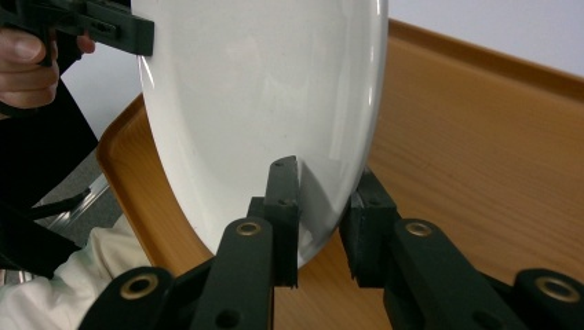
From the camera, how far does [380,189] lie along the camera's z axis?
0.08 meters

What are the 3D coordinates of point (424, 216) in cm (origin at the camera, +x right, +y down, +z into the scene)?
(7.8, 3.0, 17.4)

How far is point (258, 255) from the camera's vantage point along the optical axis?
0.06 metres

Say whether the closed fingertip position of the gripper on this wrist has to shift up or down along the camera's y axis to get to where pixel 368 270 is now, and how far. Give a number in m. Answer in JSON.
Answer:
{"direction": "down", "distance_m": 0.021}

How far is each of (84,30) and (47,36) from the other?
0.03 meters

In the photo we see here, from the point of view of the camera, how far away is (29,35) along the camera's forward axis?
19.0 cm

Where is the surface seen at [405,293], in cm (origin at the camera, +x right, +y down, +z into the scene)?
(2.6, 2.9, 6.7)

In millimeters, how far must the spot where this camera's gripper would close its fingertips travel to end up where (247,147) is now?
58

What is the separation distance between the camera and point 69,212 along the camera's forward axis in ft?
5.15

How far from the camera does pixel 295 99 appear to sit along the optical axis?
10.6cm

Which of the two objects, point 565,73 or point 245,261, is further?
point 565,73

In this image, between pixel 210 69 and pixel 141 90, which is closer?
pixel 210 69

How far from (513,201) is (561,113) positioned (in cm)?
6.2

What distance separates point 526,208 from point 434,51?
12.6 cm

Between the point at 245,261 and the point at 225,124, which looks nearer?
the point at 245,261

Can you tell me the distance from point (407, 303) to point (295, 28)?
8.7 cm

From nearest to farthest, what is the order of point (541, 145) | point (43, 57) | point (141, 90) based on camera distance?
1. point (541, 145)
2. point (43, 57)
3. point (141, 90)

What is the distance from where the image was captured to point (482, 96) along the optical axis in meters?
0.19

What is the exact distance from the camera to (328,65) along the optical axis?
0.09 metres

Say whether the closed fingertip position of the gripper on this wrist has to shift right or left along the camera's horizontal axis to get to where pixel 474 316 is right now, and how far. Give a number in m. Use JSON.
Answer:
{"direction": "right", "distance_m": 0.020}

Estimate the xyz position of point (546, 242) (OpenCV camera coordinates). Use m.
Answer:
(0.127, 0.039, 0.148)

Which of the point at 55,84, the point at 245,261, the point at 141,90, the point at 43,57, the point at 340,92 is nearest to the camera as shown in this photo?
the point at 245,261

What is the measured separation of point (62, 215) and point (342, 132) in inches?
77.28

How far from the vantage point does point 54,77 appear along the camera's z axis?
0.764 ft

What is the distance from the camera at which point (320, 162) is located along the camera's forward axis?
0.09m

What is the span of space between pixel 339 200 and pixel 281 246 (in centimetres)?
2.1

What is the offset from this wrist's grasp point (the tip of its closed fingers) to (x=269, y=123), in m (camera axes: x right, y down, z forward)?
(-0.019, -0.025, 0.020)
